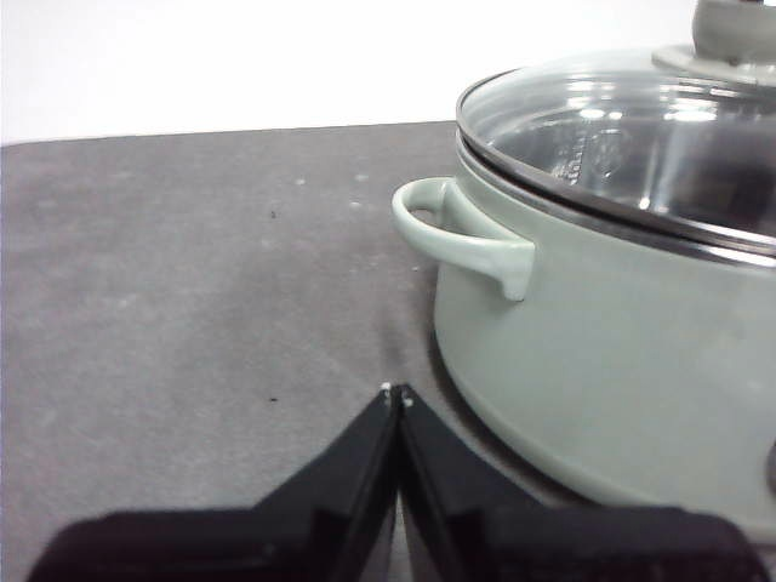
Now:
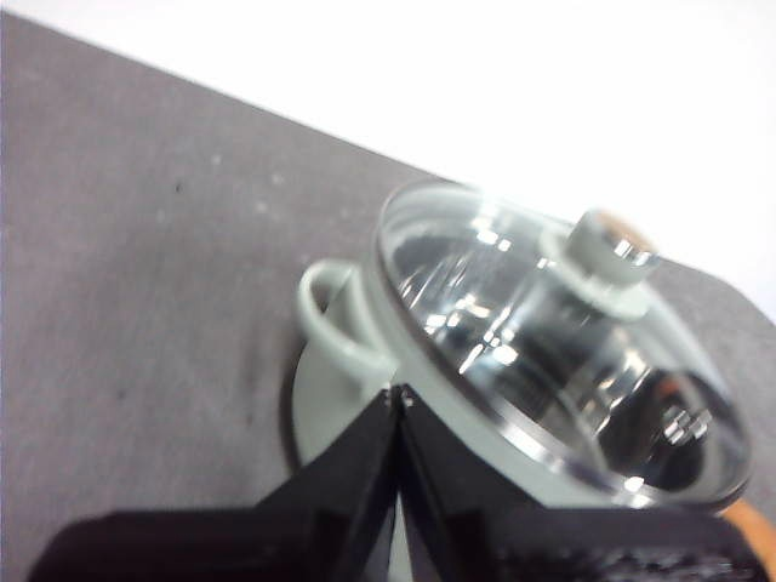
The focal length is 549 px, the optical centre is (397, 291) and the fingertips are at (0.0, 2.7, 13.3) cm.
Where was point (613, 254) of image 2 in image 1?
[764, 9]
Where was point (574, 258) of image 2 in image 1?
[708, 57]
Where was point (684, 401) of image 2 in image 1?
out of view
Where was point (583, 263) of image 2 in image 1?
[722, 57]
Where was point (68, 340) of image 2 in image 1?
[210, 367]
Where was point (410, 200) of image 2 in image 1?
[485, 97]
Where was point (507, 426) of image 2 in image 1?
[723, 238]
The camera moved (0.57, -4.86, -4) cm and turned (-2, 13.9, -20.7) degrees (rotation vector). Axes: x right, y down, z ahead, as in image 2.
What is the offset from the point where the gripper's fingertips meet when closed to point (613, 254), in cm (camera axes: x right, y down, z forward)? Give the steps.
Match in image 1: (764, 9)
Lens distortion: small
With the camera's turn undone = (764, 9) rotated by (2, -13.9, 20.7) degrees = (667, 133)
Parallax in y = 133 - 254 = -121 px
Pixels from centre = 133 - 291 = -158 px
Depth = (focal length * move down - pixels from centre * move ahead) / parallax = (549 * (-4.86) - (-158) * (-4)) / (-121) = (-2668.14 - 632) / (-121) = -3300.14 / (-121) = 27.3 cm
Right of the camera = (x - centre x) * depth / focal length = (613 - 397) * 27.3 / 549 = 10.7 cm
Down from the camera = (y - centre y) * depth / focal length = (254 - 291) * 27.3 / 549 = -1.8 cm
Offset = (right, down, depth) - fingertips = (10.7, -1.8, 27.3) - (0.0, 2.7, 13.3) = (10.7, -4.5, 14.0) cm
Between the fingers? no
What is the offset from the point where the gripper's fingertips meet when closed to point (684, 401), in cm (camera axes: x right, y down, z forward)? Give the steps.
Match in image 1: out of view, so can't triangulate
Estimated depth ≈ 32.2 cm
Right of the camera = (x - centre x) * depth / focal length = (684 - 397) * 32.2 / 549 = 16.8 cm
Down from the camera = (y - centre y) * depth / focal length = (401 - 291) * 32.2 / 549 = 6.5 cm
Offset = (right, down, depth) - fingertips = (16.8, 6.5, 32.2) - (0.0, 2.7, 13.3) = (16.8, 3.8, 18.9) cm
Between the fingers? no
